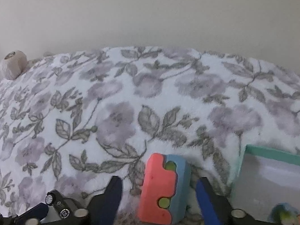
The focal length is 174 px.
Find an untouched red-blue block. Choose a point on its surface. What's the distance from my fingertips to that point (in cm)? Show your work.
Where the fingertips would meet: pixel (158, 181), depth ≈ 12.9 cm
Untouched red-blue block: pixel (164, 189), depth ≈ 15.3 cm
Forward = object depth − fingertip depth = 15.3 − 12.9 = 2.4 cm
Right of the fingertips ≈ 0.5 cm
Down from the fingertips ≈ 1.5 cm
Distance = √(forward² + right² + down²) = √(2.4² + 0.5² + 1.5²) = 2.9 cm
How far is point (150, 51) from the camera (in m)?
0.325
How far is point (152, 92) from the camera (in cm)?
25.5
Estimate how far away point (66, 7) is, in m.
0.329
